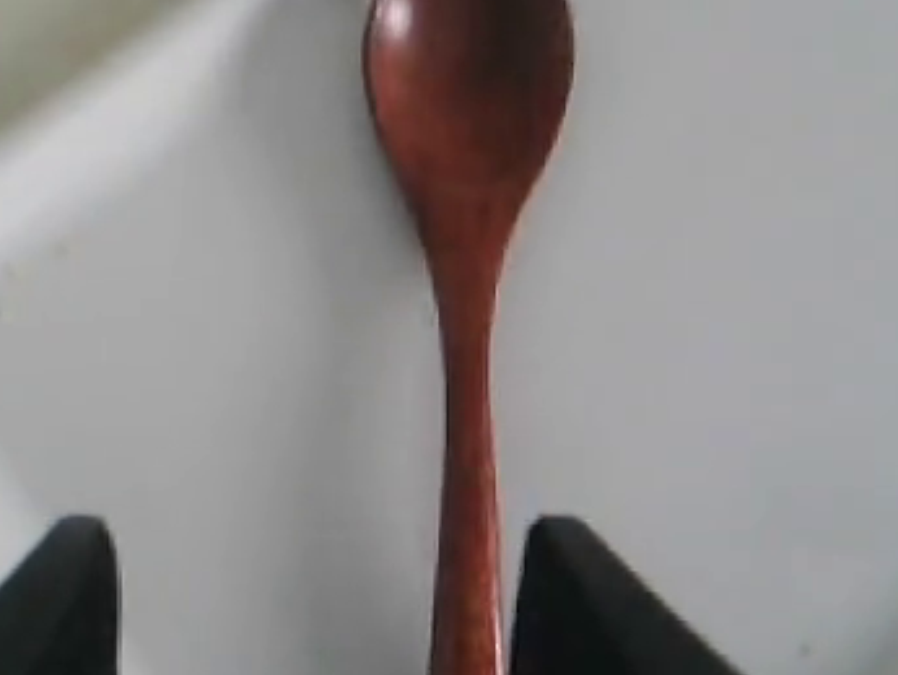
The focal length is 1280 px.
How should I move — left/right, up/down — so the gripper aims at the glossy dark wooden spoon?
2.9 centimeters right and 3.2 centimeters up

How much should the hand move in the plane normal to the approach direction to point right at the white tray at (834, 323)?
9.9 centimeters right and 2.5 centimeters down

